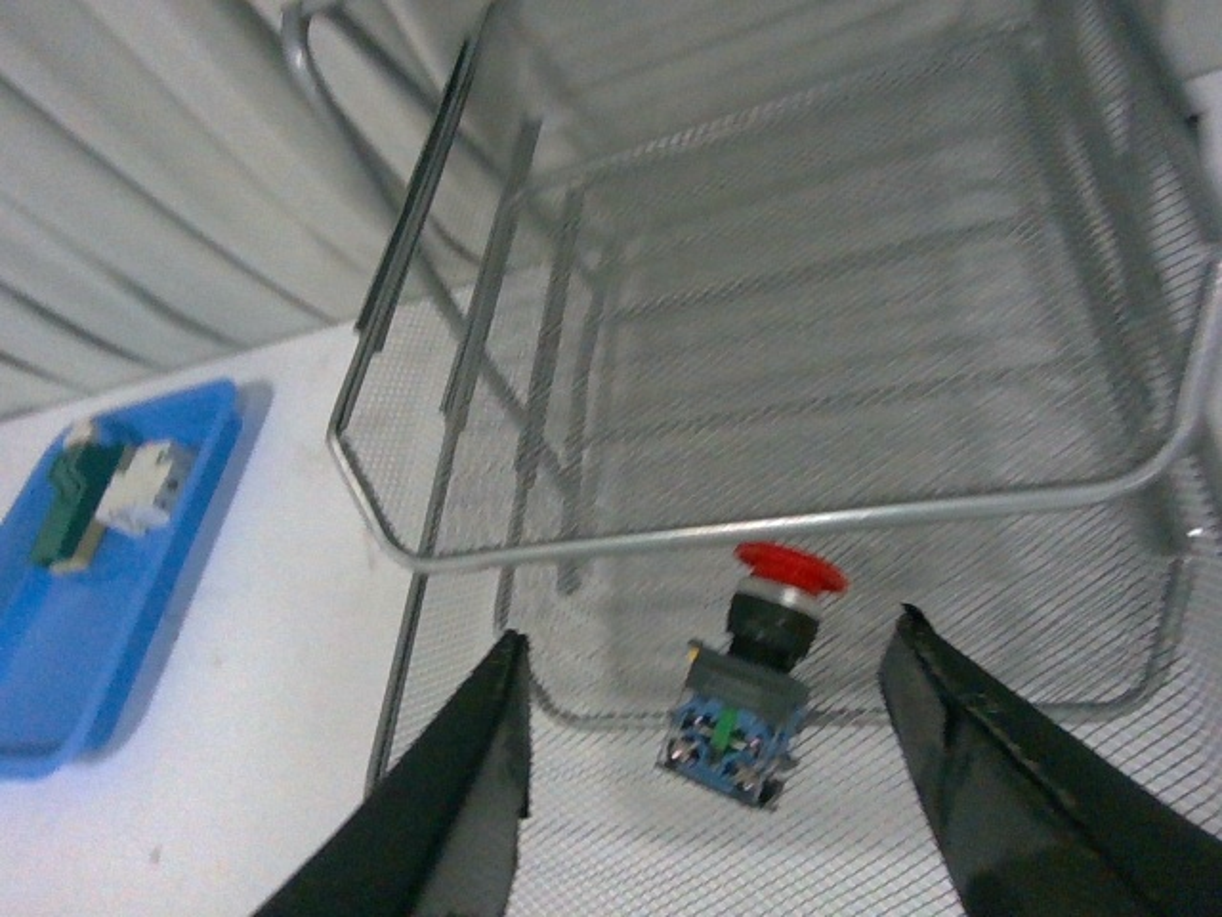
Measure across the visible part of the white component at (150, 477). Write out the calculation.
True size: about 8.6 cm
Opposite edges: (123, 532), (168, 441)
Size in the image = sqrt((168 - 123)^2 + (532 - 441)^2) = 102 px
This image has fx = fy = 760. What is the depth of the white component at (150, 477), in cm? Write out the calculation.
Distance from the camera = focal length * true size / size in the image = 760 * 8.6 / 102 = 64.1 cm
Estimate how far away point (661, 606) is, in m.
0.39
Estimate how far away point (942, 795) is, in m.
0.09
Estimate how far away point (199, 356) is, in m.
0.72
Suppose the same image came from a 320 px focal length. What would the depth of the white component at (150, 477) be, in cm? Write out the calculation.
Distance from the camera = focal length * true size / size in the image = 320 * 8.6 / 102 = 27.0 cm
